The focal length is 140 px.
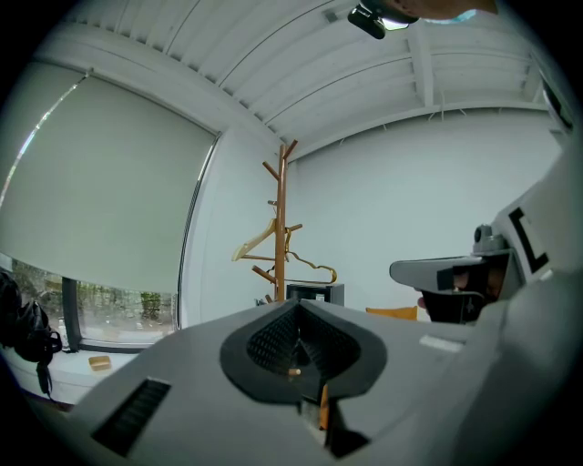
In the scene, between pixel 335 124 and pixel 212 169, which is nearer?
pixel 212 169

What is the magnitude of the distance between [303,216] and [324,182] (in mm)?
492

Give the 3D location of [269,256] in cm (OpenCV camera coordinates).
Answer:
(-25.6, 25.9, 143.5)

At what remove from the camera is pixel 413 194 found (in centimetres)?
101.3

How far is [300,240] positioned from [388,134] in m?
1.691

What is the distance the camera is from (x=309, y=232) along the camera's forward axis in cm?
158.0

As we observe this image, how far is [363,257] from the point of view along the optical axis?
1.192 m

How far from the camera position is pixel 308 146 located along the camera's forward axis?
1.651 m

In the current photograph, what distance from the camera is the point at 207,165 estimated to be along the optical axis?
1.159 metres

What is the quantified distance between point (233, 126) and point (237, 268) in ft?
4.887

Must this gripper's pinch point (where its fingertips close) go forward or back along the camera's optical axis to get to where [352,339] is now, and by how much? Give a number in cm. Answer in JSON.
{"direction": "back", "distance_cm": 5.6}

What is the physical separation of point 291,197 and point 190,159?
123.6 centimetres

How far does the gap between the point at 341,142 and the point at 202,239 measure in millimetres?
1926

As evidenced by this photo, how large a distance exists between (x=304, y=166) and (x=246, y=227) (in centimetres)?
123.8

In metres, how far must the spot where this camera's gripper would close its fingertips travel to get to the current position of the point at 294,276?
1.504

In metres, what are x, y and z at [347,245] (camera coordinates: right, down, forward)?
(0.538, 0.132, 1.301)

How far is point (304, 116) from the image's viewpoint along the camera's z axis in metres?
1.373

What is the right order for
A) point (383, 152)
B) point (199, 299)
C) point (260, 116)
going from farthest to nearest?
1. point (260, 116)
2. point (383, 152)
3. point (199, 299)

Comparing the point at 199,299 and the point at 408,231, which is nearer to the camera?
the point at 199,299

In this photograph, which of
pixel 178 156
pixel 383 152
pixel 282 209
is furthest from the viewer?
pixel 383 152

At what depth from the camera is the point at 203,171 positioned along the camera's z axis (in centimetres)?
113.9

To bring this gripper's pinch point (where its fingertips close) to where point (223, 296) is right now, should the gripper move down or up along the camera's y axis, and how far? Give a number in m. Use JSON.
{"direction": "down", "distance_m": 0.461}

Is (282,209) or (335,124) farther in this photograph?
(335,124)

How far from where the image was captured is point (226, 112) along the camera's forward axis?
3.558 feet

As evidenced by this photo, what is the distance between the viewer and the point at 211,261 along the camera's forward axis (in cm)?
94.6

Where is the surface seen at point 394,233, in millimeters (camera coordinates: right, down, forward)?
(912, 13, 1067)

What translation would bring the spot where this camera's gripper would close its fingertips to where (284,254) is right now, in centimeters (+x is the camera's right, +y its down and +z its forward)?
(-3.7, 2.3, 35.0)
